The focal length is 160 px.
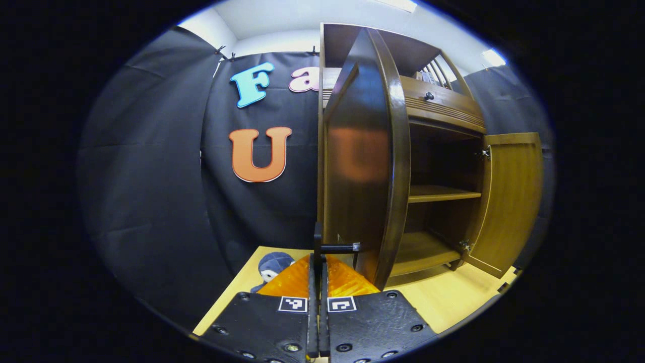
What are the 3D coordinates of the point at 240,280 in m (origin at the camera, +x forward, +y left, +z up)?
(0.413, 0.277, -0.380)

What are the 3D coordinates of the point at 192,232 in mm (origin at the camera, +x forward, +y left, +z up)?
(501, 548, -237)

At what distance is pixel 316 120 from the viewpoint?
71.3 centimetres

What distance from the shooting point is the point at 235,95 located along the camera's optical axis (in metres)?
0.641

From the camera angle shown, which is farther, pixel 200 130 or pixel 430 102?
pixel 200 130

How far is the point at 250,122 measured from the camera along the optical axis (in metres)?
0.682

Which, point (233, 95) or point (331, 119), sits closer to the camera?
point (331, 119)

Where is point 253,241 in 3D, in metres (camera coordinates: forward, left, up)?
(0.736, 0.349, -0.344)

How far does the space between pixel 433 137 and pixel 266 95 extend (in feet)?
2.575

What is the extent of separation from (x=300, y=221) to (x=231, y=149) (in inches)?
20.10

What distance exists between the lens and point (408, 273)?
0.376 meters

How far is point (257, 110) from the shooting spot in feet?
2.235

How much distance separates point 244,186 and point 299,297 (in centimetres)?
72.5

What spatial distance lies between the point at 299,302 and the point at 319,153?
1.007 feet

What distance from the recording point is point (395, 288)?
396 mm

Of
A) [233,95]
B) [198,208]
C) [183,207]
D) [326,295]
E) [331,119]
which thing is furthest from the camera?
[233,95]

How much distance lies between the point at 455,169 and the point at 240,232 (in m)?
1.041

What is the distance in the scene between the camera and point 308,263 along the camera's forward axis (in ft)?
0.367

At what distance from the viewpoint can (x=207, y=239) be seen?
1.874ft

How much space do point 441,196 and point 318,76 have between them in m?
0.830

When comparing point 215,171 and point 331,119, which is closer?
point 331,119

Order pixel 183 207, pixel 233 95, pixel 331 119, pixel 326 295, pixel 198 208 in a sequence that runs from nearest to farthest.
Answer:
pixel 326 295 < pixel 331 119 < pixel 183 207 < pixel 198 208 < pixel 233 95

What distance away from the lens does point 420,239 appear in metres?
0.582
